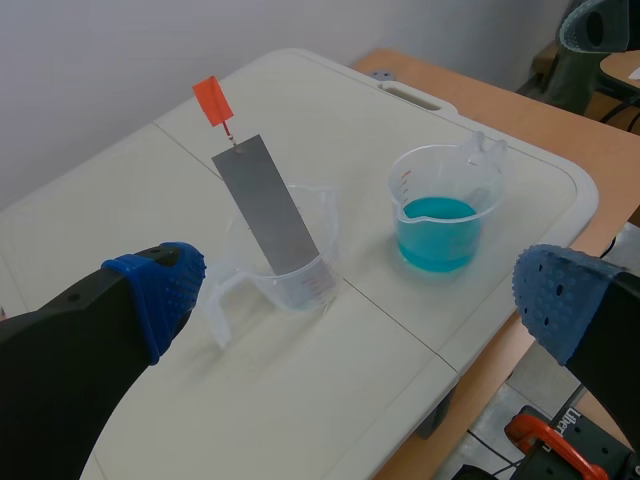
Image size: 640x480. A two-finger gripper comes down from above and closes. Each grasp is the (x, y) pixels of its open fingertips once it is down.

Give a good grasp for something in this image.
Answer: [[385, 234], [492, 233]]

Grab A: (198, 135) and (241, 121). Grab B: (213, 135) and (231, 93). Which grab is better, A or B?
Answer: B

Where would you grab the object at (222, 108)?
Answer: [[191, 115], [239, 110]]

